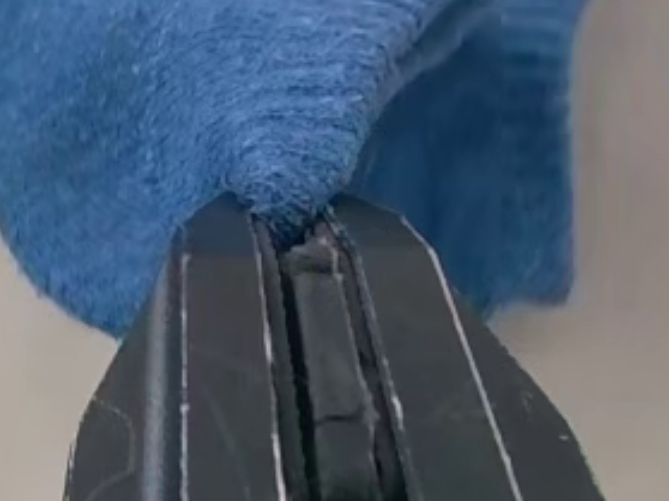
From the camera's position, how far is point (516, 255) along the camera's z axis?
6.04 inches

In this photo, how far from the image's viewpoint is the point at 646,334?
0.170m

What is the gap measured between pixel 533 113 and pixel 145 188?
6.7cm

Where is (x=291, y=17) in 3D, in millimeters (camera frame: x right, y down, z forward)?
(-5, -28, 113)

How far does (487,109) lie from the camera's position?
153mm

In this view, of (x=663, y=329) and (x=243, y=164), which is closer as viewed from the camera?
(x=243, y=164)

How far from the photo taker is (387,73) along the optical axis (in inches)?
4.06

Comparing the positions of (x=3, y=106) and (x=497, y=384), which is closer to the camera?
(x=497, y=384)

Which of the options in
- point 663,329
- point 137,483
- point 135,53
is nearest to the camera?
point 137,483

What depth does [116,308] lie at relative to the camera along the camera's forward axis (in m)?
0.117

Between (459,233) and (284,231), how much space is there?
69 millimetres

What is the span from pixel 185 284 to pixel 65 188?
0.197 feet

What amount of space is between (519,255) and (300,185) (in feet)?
0.232

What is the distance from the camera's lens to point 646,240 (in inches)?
6.78

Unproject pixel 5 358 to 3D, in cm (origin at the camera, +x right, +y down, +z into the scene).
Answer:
(-7.0, 2.3, 19.8)

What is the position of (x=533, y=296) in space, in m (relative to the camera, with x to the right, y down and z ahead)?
(0.031, 0.007, 0.159)

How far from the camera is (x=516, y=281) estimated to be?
0.507 ft

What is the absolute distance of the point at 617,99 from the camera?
0.580ft

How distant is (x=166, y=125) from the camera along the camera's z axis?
115 mm

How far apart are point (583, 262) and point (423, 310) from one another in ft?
0.349

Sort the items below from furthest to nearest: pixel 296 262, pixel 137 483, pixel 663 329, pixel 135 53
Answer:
pixel 663 329 → pixel 135 53 → pixel 296 262 → pixel 137 483

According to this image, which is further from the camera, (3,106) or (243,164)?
(3,106)

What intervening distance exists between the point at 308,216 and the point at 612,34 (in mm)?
110
